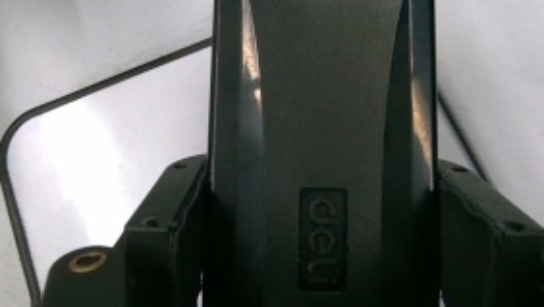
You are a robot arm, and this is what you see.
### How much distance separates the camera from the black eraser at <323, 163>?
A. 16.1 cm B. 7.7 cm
B.

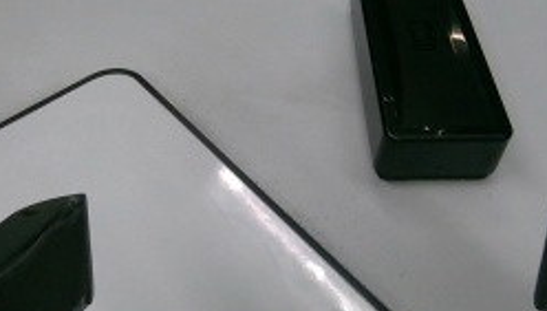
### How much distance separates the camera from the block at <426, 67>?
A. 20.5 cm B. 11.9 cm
A.

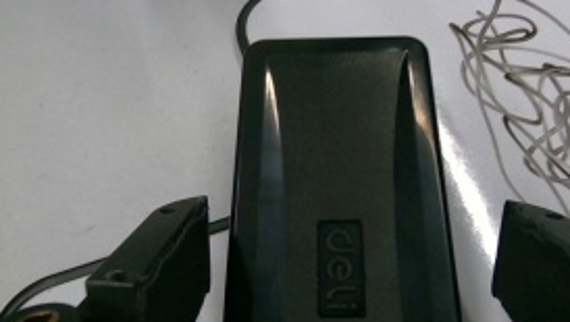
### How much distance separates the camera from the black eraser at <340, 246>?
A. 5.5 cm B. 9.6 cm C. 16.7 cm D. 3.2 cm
B.

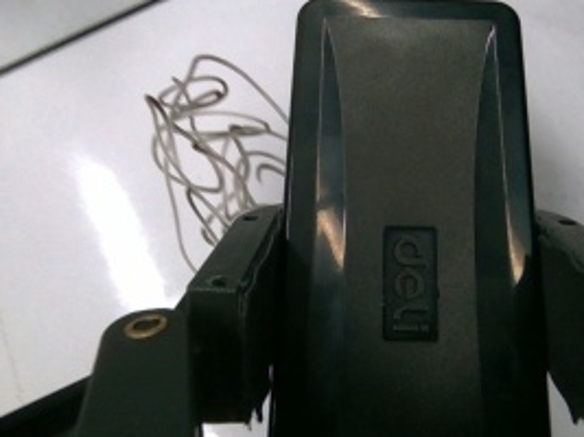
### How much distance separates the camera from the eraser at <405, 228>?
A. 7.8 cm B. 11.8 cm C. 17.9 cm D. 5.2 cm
A.

